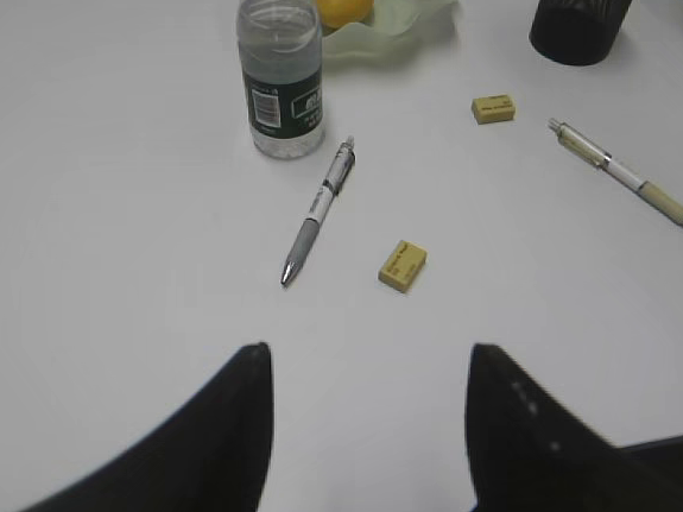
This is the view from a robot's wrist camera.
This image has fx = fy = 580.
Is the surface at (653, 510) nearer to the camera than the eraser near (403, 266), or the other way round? the surface at (653, 510)
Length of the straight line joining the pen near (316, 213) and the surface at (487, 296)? approximately 135 mm
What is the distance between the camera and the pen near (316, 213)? approximately 429 mm
